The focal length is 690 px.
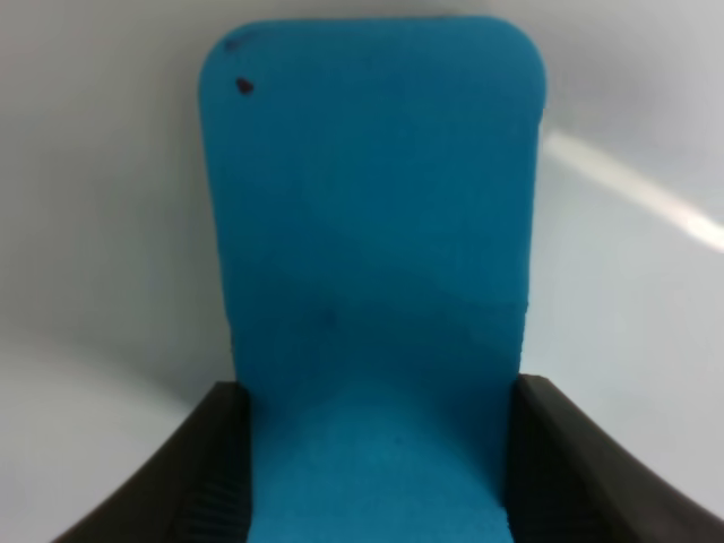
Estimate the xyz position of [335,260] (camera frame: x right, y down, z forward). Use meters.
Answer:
(-0.005, -0.002, 0.110)

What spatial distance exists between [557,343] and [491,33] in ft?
0.193

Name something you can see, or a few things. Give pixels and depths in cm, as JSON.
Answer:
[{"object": "eraser", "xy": [373, 226], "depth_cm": 10.8}]

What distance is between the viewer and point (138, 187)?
0.384 feet

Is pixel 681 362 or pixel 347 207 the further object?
pixel 681 362

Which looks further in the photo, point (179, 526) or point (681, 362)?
point (681, 362)

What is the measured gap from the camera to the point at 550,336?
5.22 inches

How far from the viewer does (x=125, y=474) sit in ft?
0.451

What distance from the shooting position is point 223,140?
10.4cm

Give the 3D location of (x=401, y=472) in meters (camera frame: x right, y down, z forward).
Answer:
(0.006, 0.035, 0.121)

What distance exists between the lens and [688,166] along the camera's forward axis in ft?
0.407

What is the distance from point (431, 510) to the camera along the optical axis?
122mm

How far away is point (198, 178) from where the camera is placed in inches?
4.69

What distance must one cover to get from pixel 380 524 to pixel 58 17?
0.324 feet

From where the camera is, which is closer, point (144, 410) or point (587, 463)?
point (587, 463)

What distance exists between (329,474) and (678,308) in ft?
0.240

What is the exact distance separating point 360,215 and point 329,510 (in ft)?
0.173

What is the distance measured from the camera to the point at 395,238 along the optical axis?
10.9cm
